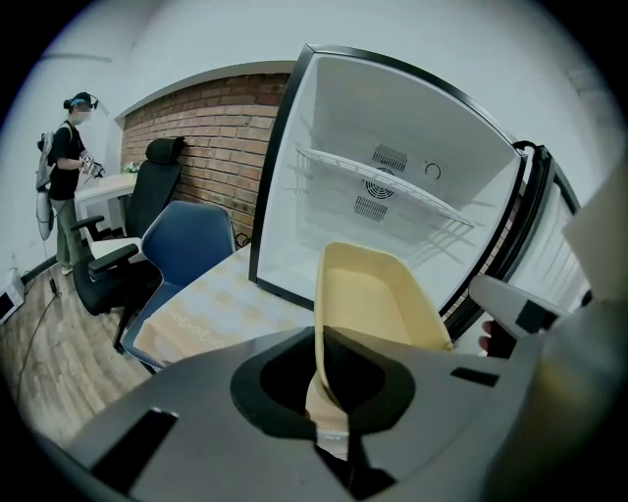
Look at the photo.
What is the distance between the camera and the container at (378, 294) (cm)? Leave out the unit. 17.7
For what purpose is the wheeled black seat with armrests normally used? It is normally used for sitting, typically while working at a desk.
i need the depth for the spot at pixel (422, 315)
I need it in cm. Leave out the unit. 14.0
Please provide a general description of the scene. A gripper holds a pale yellow tray in front of an open, empty refrigerator with a white interior and a wire shelf. To the left are a blue chair and a black office chair near a brick wall section, on a wood-look floor. A person wearing a cap, a dark shirt and a backpack stands at the far left beside a white table.
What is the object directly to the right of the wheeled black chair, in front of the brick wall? A blue chair.
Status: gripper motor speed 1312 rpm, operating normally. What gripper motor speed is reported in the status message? The reported gripper motor speed is 1312 rpm.
